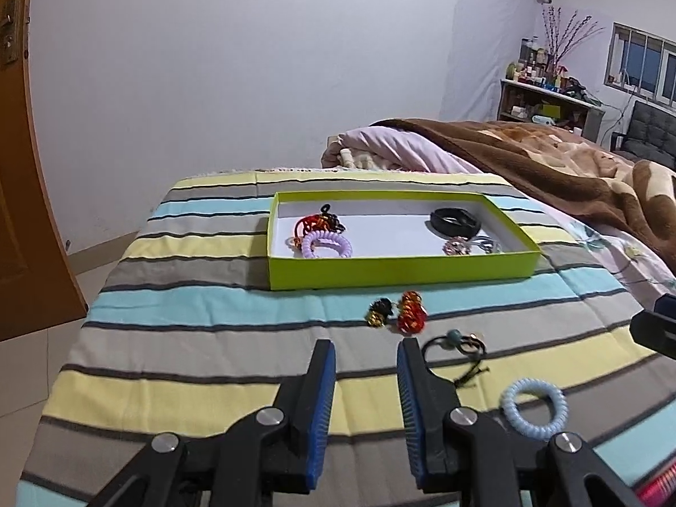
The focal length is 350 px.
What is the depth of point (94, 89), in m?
0.829
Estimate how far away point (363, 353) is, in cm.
25.6
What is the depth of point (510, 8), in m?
1.889
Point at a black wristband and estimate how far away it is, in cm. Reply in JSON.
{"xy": [462, 223], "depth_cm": 43.4}
